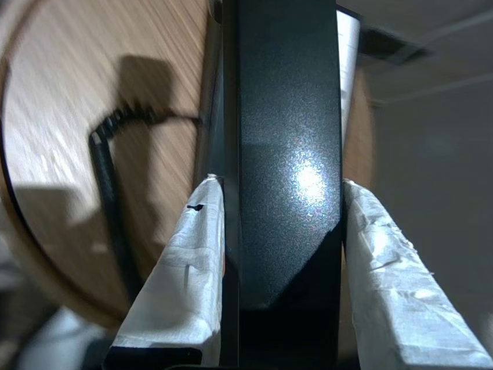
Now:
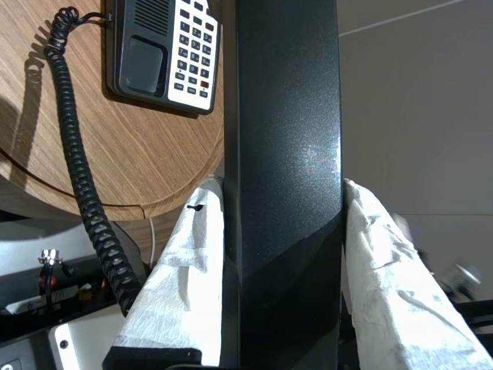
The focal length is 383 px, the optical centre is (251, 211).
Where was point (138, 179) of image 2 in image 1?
hidden
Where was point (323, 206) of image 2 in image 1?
moved
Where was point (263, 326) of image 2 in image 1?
moved
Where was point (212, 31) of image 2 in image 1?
hidden
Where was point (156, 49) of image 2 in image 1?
hidden
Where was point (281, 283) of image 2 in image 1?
moved
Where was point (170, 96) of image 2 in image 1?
hidden
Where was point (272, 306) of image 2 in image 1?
moved
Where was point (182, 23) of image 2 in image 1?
hidden
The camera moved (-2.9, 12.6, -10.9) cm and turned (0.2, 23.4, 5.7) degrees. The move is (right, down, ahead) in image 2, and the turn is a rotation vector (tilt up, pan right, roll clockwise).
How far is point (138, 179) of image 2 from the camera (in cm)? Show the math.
Same point in image 1: hidden, so can't triangulate
Estimated depth ≈ 48.0 cm
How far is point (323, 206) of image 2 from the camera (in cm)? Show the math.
Same point in image 1: it moved, so can't triangulate
Estimated depth ≈ 10.0 cm
